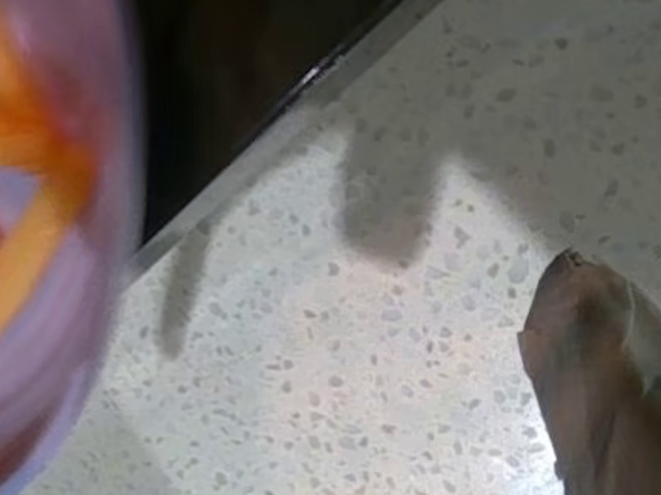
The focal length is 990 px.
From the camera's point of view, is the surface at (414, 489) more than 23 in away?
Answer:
No
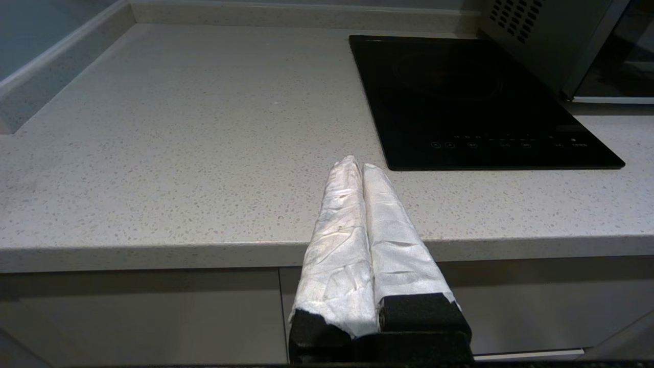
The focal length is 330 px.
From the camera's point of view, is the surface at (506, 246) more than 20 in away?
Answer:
No
